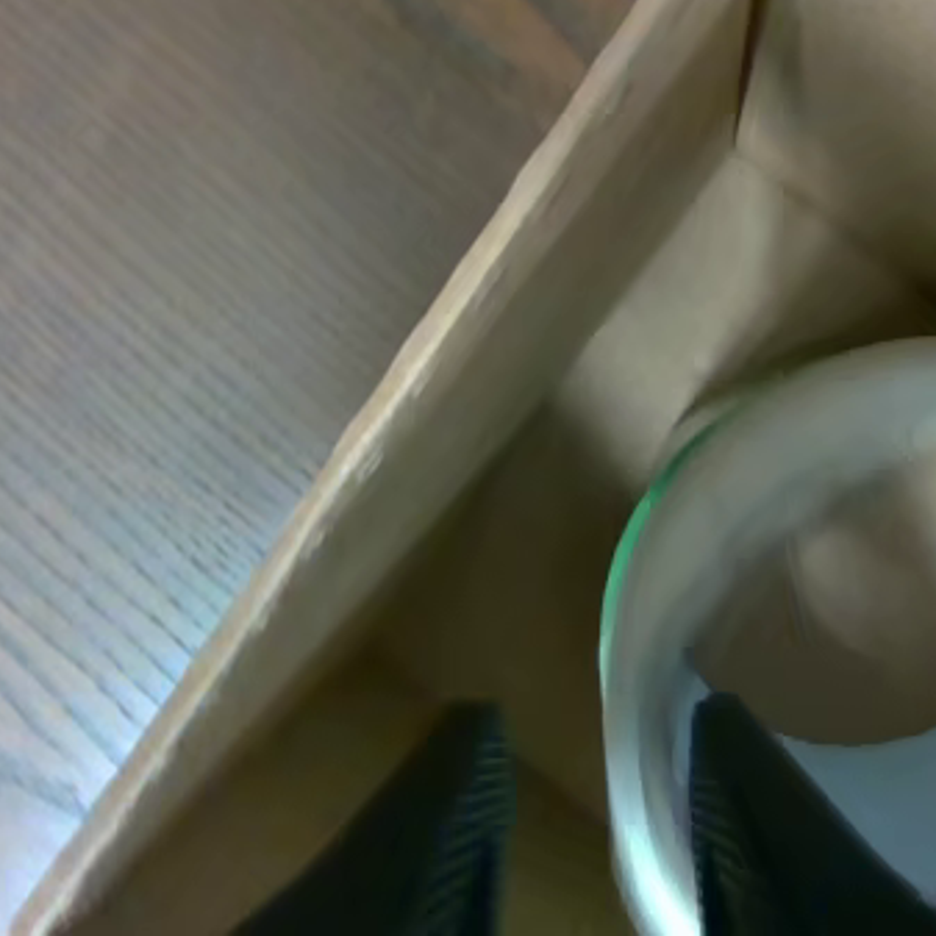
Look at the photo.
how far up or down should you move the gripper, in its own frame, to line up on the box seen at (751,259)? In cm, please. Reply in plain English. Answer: Move the gripper 2.8 centimeters up.
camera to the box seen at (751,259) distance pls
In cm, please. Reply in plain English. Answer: Maybe 17.9 centimeters.
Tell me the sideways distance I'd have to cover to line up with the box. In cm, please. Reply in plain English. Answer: Just about 3.0 centimeters right.
